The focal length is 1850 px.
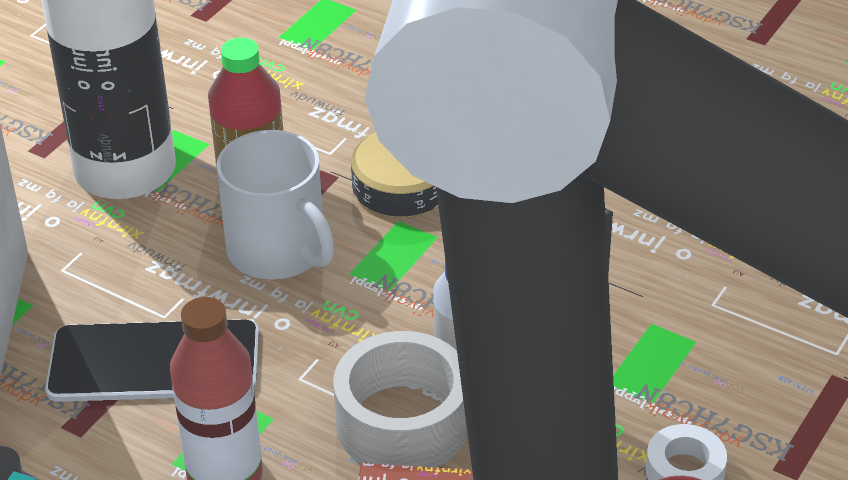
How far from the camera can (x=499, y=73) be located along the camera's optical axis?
0.797 meters

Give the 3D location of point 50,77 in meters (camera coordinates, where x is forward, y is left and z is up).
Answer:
(1.695, 0.342, 0.149)

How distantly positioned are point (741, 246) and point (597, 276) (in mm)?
87

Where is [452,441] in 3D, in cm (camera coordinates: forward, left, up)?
(134.1, -2.1, -14.6)

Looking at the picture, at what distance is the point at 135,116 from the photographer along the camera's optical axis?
1.517 meters

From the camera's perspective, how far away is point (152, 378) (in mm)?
1403

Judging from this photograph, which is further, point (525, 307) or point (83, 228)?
point (83, 228)

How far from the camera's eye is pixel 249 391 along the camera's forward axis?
1.274 metres

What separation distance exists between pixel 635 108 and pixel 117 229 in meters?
0.796

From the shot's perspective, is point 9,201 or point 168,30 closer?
point 9,201

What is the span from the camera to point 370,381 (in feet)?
4.555

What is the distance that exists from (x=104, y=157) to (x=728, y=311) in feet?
1.727

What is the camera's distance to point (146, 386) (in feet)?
4.584

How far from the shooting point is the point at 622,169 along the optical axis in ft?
2.774

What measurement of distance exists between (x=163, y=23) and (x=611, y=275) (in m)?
0.531

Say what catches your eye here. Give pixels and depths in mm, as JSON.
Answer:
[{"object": "bottle", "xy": [214, 397], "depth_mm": 1252}]

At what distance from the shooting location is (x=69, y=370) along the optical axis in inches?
55.53

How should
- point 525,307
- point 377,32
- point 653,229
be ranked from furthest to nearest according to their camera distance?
point 377,32 → point 653,229 → point 525,307
